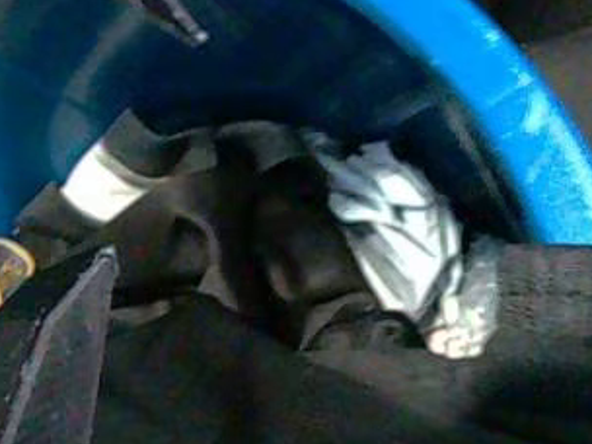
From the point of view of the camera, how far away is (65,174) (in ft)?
1.06

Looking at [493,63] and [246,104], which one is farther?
[246,104]

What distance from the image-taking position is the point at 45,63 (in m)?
0.27

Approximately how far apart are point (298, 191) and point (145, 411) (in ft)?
0.34

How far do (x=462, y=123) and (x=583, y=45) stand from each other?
345mm

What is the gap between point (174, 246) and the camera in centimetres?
25.7

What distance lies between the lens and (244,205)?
0.27 metres

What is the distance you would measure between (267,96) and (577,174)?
163 millimetres

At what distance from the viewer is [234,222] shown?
0.26m

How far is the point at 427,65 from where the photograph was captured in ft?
0.53

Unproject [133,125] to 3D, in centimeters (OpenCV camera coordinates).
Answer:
(-6.0, -3.6, 29.0)

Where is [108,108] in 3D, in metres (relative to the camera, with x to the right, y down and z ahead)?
(-0.072, -0.044, 0.297)

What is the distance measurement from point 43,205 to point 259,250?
0.330ft

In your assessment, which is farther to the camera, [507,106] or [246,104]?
[246,104]

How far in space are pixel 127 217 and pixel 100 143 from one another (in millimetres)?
55

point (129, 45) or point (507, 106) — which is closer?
point (507, 106)

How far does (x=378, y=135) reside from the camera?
274 millimetres

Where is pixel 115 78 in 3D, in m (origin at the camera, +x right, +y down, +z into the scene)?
(-0.066, -0.053, 0.285)

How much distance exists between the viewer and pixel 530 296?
131 millimetres

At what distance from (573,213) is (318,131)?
16.3cm

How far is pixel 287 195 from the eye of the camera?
0.27 m
